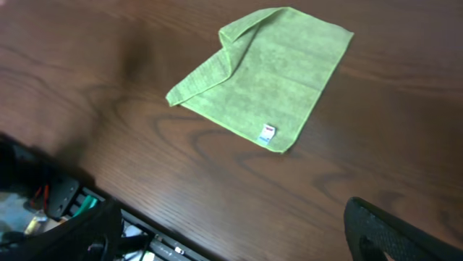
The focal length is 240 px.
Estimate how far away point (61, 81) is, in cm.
56.5
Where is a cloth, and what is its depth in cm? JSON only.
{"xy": [255, 87], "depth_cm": 46.1}
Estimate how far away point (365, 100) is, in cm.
41.4
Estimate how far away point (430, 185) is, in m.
0.350
